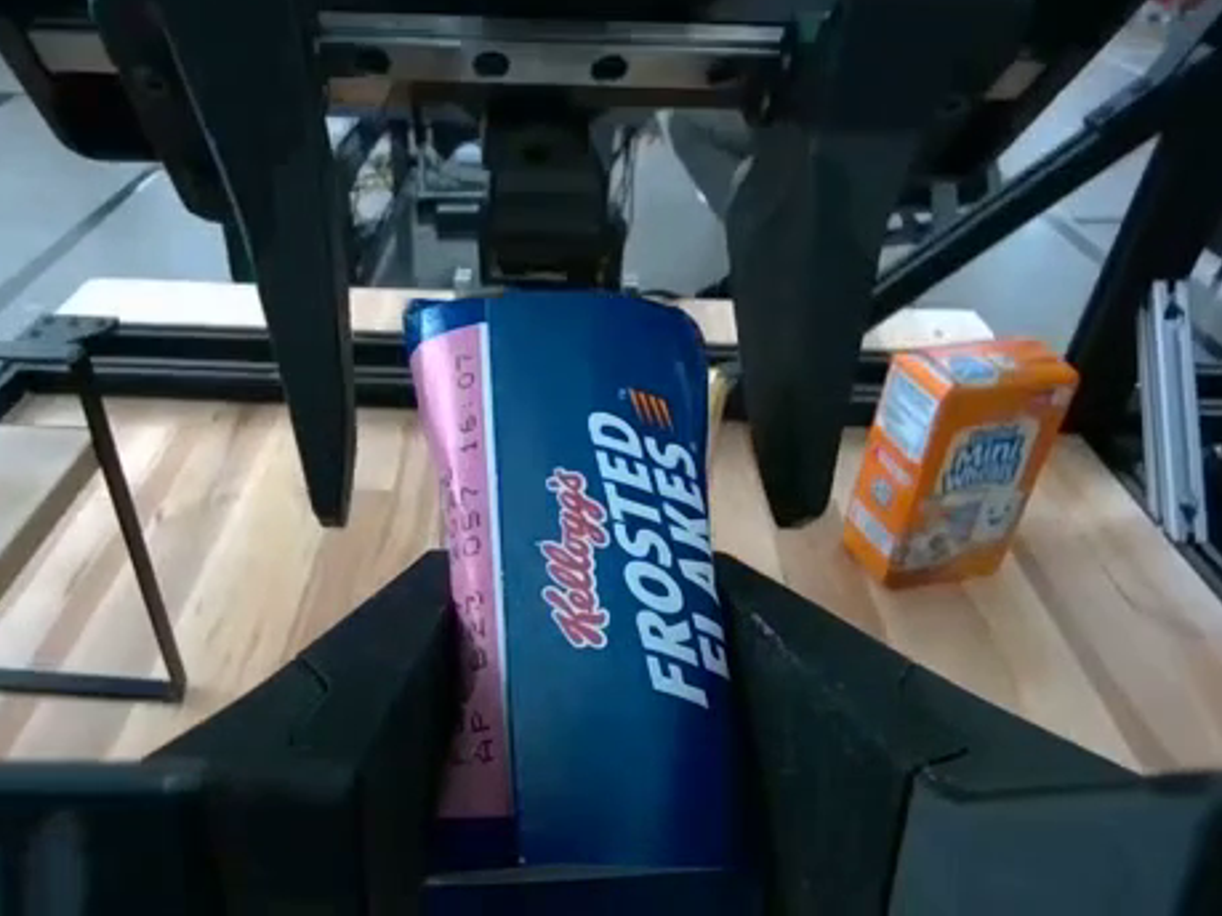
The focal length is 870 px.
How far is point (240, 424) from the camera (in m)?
0.580
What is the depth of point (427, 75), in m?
0.144
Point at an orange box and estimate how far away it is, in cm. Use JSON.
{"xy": [973, 406], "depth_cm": 39.5}
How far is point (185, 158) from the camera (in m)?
0.146
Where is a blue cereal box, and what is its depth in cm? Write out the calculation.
Pixel: (560, 374)
Edge pixels: (452, 594), (712, 574)
Size in the image = √((712 − 452)² + (594 − 574)²) = 261 px
True size ≈ 2.8 cm
Depth = focal length × true size ÷ size in the image = 870 × 2.8 ÷ 261 = 9.3 cm
